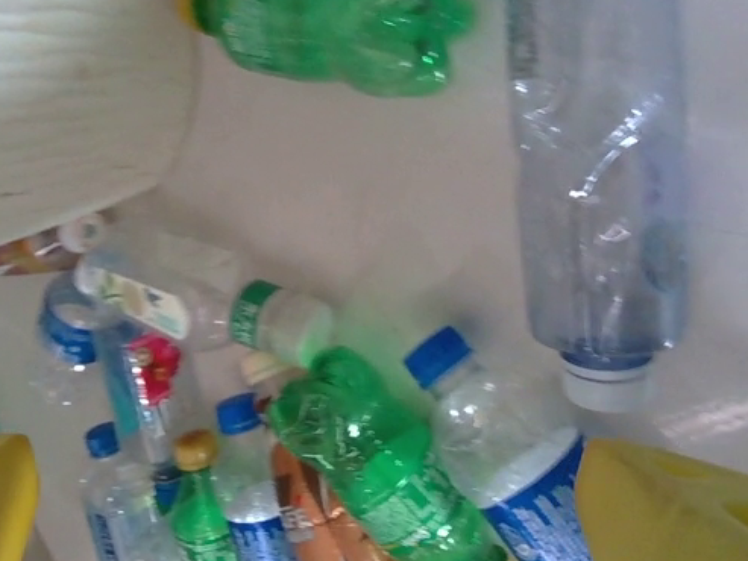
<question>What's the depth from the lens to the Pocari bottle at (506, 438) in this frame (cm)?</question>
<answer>Looks like 26cm.</answer>
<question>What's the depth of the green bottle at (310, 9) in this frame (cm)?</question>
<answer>Looks like 24cm.</answer>
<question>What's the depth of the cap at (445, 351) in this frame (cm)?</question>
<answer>Looks like 27cm.</answer>
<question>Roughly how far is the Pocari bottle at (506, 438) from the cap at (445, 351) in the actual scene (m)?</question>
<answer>Approximately 0.05m.</answer>
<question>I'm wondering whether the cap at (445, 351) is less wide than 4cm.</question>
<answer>yes</answer>
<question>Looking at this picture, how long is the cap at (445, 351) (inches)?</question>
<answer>around 1in</answer>
